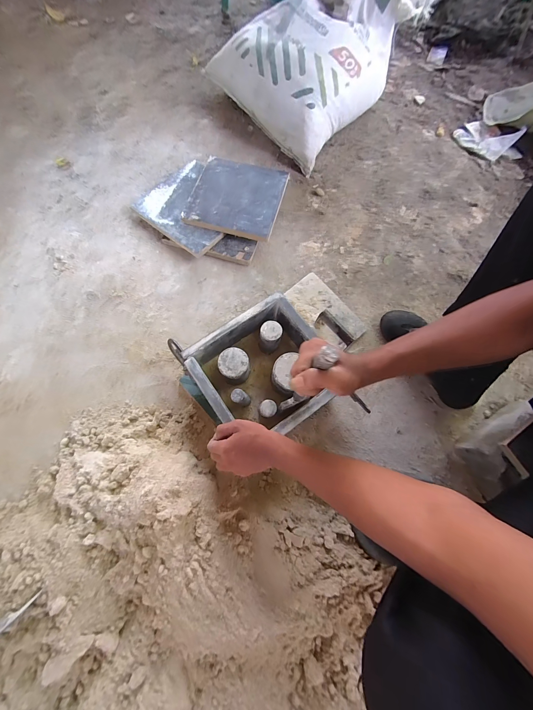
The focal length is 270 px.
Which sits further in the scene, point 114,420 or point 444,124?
point 444,124

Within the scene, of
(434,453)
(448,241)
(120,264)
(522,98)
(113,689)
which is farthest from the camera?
(522,98)

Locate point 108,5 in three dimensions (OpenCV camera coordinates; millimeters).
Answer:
(-588, -1300, 1015)

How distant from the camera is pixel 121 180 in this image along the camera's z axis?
0.789 m

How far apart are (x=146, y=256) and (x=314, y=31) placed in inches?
27.59

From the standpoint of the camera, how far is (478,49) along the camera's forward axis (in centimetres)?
108.1

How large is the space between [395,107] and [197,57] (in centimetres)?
72.4

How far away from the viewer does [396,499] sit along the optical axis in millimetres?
259

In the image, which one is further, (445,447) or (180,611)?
(445,447)

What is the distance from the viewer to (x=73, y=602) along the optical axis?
1.461 feet

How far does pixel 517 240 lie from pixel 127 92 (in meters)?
1.198

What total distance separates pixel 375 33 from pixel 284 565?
1.307 metres

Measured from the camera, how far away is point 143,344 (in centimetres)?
65.0

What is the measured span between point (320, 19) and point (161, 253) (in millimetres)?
710

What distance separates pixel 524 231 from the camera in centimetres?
39.0

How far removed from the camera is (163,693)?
0.418 m

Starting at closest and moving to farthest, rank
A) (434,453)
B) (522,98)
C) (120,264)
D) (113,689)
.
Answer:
(113,689) < (434,453) < (120,264) < (522,98)

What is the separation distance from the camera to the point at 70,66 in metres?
0.943

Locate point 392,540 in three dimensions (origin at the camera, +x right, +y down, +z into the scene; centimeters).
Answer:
(11.1, 16.3, 24.0)

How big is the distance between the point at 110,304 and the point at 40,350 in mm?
182

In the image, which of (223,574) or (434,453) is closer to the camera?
(223,574)

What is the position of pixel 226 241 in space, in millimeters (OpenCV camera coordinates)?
(-104, -300, 721)

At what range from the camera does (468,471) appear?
575mm
